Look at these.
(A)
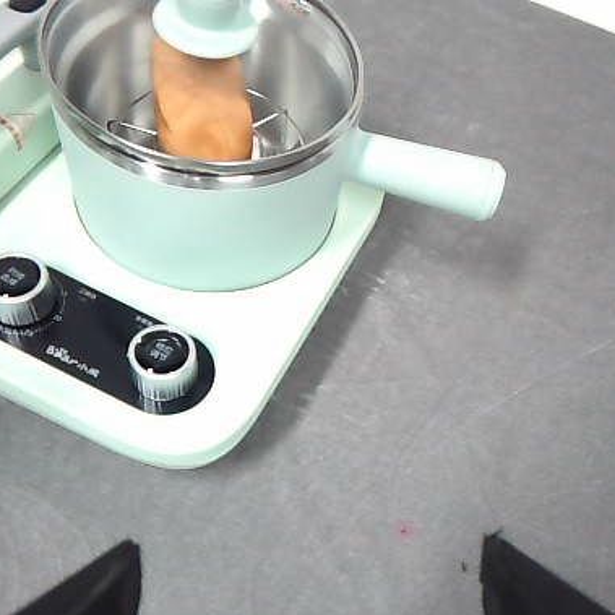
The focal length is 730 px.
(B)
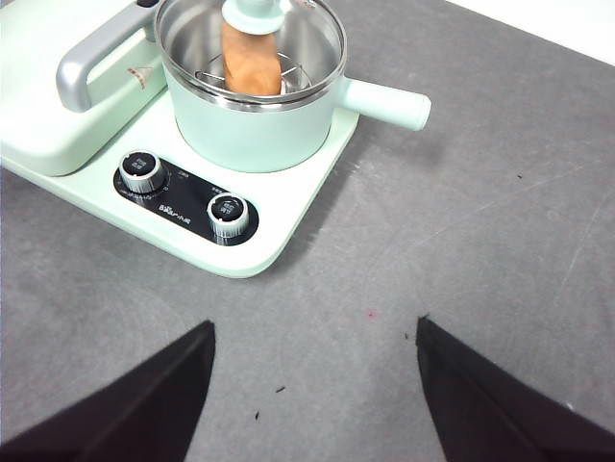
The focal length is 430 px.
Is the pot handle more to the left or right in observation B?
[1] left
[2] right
2
